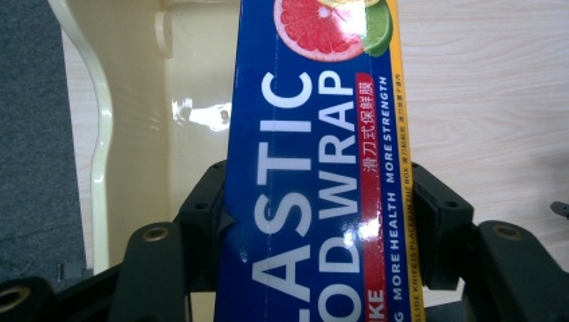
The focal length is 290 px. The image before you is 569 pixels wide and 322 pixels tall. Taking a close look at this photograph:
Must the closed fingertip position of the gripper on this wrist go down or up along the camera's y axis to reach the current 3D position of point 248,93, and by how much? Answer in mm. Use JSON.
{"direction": "up", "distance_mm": 28}

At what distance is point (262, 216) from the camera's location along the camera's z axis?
0.080 metres

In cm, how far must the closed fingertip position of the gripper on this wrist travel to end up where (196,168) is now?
27.2

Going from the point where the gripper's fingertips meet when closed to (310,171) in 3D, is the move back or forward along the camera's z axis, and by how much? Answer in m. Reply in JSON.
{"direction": "back", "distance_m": 0.029}

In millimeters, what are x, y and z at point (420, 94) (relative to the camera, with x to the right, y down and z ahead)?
(190, -93, 407)

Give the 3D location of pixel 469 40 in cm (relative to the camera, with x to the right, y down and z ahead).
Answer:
(26.6, -17.4, 41.8)

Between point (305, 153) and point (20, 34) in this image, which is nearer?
point (305, 153)

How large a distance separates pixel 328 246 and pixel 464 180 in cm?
42.3

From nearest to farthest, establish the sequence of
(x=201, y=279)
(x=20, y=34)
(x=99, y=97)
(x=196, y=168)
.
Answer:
(x=201, y=279)
(x=99, y=97)
(x=196, y=168)
(x=20, y=34)

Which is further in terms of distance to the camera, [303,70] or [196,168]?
[196,168]

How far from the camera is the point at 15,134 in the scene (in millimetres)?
952

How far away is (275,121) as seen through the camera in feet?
0.288

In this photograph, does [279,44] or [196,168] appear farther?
[196,168]

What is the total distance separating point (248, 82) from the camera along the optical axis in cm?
9.1

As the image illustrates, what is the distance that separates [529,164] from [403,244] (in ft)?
1.611

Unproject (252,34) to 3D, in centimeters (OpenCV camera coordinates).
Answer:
(-1.0, -4.2, 9.5)

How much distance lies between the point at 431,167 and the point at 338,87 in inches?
14.71

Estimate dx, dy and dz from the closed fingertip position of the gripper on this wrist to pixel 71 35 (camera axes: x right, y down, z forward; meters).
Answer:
(-0.146, -0.088, 0.071)

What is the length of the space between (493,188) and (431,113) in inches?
5.86

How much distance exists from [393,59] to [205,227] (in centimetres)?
7.7

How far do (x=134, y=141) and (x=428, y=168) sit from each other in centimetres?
37.0

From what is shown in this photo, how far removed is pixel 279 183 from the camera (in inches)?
3.27

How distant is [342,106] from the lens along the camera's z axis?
0.294ft

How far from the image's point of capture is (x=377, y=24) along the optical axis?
0.098m

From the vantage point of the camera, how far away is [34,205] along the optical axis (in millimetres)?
959

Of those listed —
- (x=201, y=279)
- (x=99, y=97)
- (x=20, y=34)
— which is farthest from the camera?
(x=20, y=34)

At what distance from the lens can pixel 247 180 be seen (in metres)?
0.083
